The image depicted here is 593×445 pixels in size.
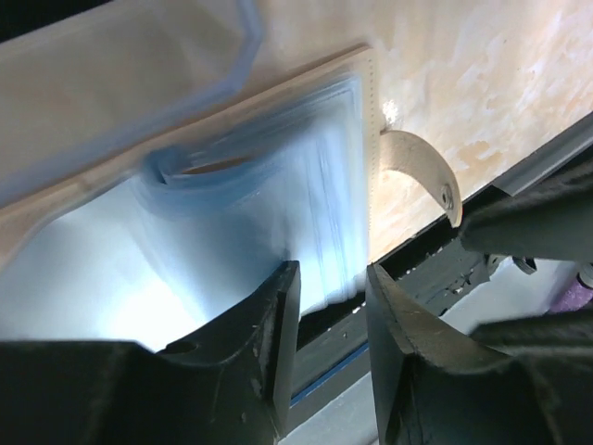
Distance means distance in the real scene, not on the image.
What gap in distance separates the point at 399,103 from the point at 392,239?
0.094 meters

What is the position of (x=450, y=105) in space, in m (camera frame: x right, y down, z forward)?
(0.073, -0.055, 0.182)

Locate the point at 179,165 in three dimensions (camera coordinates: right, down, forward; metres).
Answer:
(-0.035, -0.017, 0.123)

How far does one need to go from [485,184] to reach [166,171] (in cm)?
21.4

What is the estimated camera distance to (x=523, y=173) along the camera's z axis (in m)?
0.282

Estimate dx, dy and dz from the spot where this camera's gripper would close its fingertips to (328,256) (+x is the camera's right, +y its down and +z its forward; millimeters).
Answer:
(3, -3, 40)

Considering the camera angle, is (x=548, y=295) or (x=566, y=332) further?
(x=548, y=295)

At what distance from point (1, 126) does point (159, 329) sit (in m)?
0.097

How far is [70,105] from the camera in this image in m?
0.101

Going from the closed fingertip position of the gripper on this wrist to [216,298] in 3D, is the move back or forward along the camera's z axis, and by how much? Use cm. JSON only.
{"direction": "forward", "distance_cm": 2.1}

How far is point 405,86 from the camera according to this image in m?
0.158

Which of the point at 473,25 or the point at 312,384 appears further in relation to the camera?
the point at 312,384

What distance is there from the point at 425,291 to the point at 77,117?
271mm

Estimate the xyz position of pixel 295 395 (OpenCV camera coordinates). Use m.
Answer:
(-0.001, 0.129, 0.300)

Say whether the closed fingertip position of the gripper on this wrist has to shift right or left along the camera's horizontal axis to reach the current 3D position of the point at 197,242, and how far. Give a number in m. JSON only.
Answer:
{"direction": "left", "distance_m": 0.047}

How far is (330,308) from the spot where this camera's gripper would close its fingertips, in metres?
0.120

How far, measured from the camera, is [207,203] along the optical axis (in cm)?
13.6

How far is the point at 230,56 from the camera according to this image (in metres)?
0.113

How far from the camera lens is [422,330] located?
0.271 ft

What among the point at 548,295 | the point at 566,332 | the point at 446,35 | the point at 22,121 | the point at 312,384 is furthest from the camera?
the point at 548,295

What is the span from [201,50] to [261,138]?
33 millimetres

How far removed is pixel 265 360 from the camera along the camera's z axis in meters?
0.080

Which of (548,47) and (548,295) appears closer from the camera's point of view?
(548,47)

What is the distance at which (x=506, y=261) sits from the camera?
0.381 meters

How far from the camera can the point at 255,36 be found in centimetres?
11.4

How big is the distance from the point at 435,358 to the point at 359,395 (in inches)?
13.88

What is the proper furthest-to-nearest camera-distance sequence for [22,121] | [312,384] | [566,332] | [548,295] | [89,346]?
[548,295] → [312,384] → [22,121] → [566,332] → [89,346]
